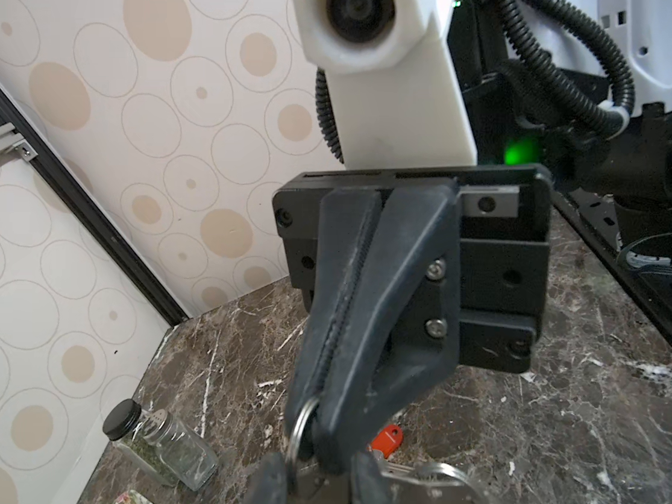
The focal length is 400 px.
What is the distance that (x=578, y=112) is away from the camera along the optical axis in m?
0.214

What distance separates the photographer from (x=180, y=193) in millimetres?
742

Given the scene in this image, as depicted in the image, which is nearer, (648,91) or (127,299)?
(648,91)

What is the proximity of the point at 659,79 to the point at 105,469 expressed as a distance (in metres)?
0.737

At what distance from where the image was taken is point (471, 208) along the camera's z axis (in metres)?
0.147

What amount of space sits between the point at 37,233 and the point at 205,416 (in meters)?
0.424

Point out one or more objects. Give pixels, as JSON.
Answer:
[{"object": "red-tagged key", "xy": [388, 439]}, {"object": "small split ring", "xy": [299, 433]}]

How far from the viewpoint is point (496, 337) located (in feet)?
0.484

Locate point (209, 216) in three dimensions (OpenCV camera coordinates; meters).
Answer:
(-0.245, -0.065, 0.765)

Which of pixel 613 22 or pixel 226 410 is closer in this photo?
pixel 613 22

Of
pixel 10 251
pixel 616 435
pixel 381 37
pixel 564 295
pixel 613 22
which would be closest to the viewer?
pixel 381 37

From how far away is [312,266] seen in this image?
0.573 feet

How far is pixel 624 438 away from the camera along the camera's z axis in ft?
0.993

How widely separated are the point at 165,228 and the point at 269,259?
21.4 cm

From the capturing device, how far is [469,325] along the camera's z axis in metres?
0.151

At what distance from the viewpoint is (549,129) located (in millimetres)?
222

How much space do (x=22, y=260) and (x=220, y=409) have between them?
40.5cm

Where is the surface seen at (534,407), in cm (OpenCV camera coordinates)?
(16.5, 12.1, 34.8)
